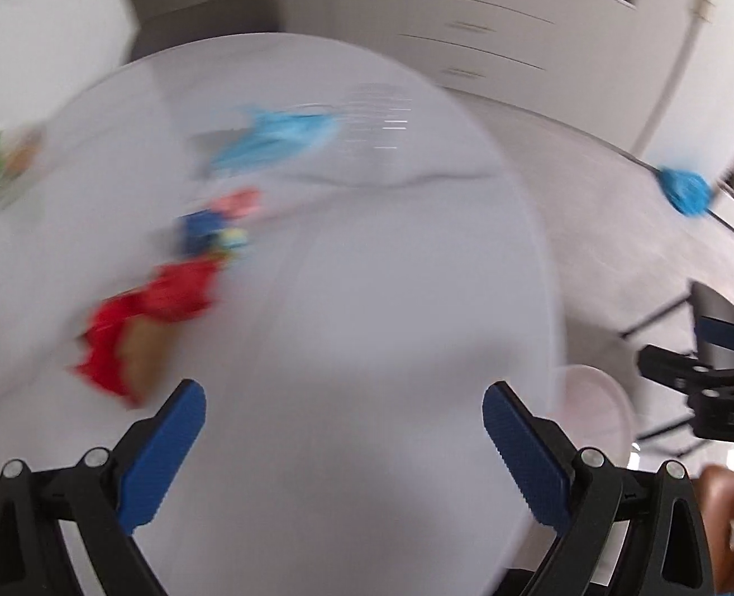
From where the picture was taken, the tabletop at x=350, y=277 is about 0.289 metres away.
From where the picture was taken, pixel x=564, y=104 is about 1.507 metres away.
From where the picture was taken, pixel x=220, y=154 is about 0.331 metres away.
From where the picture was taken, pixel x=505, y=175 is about 0.354 metres away.
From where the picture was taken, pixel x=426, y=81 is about 0.450 metres away.
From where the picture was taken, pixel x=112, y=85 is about 0.525 metres away.
